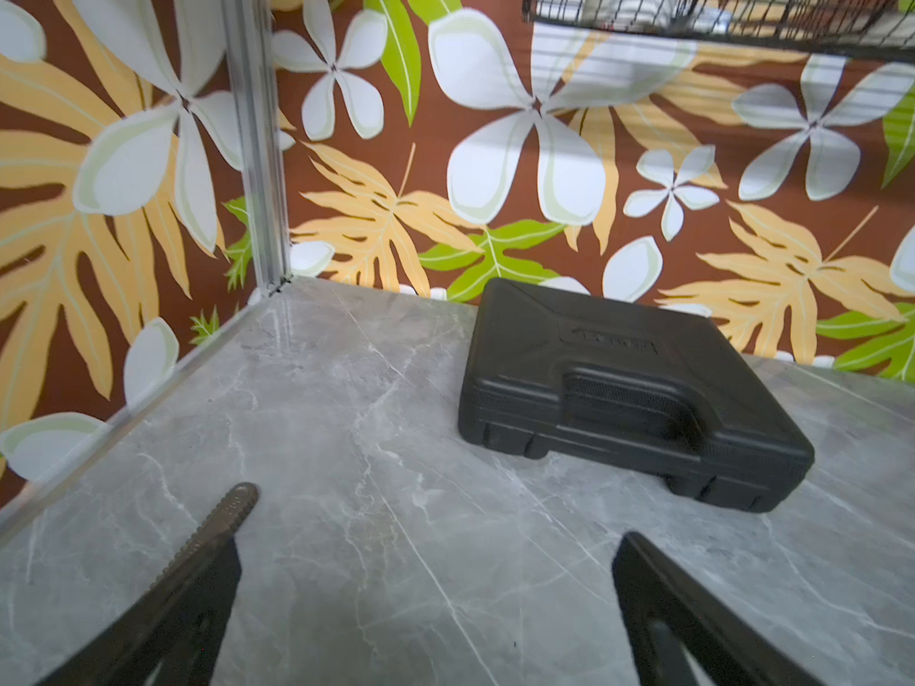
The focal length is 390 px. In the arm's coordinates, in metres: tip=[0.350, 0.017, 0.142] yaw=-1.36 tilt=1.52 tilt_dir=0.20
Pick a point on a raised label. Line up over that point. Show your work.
Raised label: at (612, 343)
Where the gripper would land: below the image
Gap right in the image ≈ 0.167 m
Gap up in the image ≈ 0.222 m
Image right, in the arm's axes = (cos(yaw), sin(yaw)) = (cos(-1.36), sin(-1.36)) = (0.209, -0.978)
Image up, in the arm's axes = (-sin(yaw), cos(yaw)) = (0.978, 0.209)
Move = gap right × image right + gap up × image up = 0.167 × (0.209, -0.978) + 0.222 × (0.978, 0.209) = (0.252, -0.117) m
Target = tip + move = (0.350, 0.017) + (0.252, -0.117) = (0.602, -0.100) m
Distance to move = √(0.252² + (-0.117)²) = 0.278 m
Already lined up (within 0.02 m)? 0.278 ≥ 0.02, so no
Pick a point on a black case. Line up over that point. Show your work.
Black case: at (620, 392)
Where the gripper would land: below the image
Gap right in the image ≈ 0.158 m
Gap up in the image ≈ 0.177 m
Image right, in the arm's axes = (cos(yaw), sin(yaw)) = (cos(-1.36), sin(-1.36)) = (0.209, -0.978)
Image up, in the arm's axes = (-sin(yaw), cos(yaw)) = (0.978, 0.209)
Move = gap right × image right + gap up × image up = 0.158 × (0.209, -0.978) + 0.177 × (0.978, 0.209) = (0.206, -0.118) m
Target = tip + move = (0.350, 0.017) + (0.206, -0.118) = (0.556, -0.101) m
Distance to move = √(0.206² + (-0.118)²) = 0.237 m
Already lined up (within 0.02 m)? 0.237 ≥ 0.02, so no
